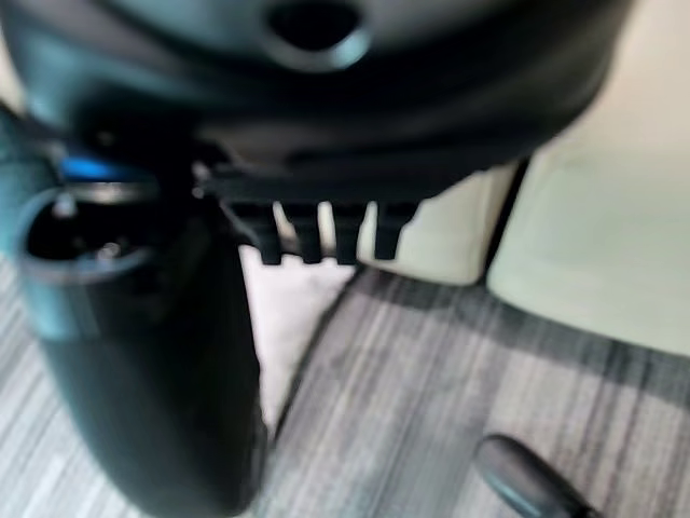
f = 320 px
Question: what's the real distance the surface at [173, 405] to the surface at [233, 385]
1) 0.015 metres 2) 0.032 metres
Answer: 1

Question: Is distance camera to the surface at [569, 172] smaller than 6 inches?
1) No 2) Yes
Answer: 1

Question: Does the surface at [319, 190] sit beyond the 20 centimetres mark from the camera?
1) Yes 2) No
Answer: 2

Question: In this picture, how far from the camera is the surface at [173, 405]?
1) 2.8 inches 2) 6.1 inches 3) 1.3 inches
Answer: 1

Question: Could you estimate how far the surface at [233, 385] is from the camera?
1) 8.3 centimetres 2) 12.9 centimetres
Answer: 1

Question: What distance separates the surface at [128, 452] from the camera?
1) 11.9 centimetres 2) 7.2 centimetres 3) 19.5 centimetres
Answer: 2

